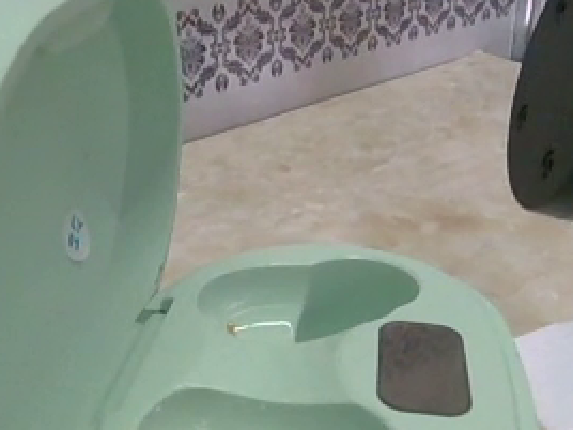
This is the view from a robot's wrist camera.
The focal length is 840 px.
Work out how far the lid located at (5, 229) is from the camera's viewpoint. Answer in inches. 2.9 in
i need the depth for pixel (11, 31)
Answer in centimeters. 6.2 cm
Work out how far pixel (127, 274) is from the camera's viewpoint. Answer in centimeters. 10.2 cm
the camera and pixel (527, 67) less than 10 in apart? Yep
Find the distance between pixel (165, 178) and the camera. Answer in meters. 0.108 m
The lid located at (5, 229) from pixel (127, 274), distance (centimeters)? 3.0 cm
